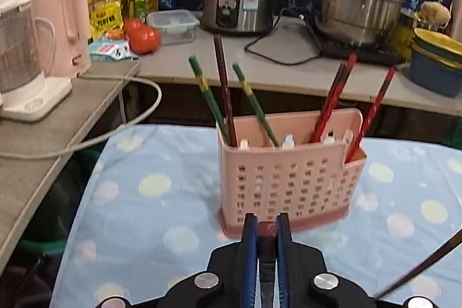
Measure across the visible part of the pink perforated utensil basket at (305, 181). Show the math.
Actual span ≈ 15.5 cm
Edge pixels: (288, 113), (296, 229)
Apparent span = sqrt((296 - 288)^2 + (229 - 113)^2) = 116 px
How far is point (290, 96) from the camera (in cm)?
79.6
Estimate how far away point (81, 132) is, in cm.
43.2
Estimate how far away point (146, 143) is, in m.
0.516
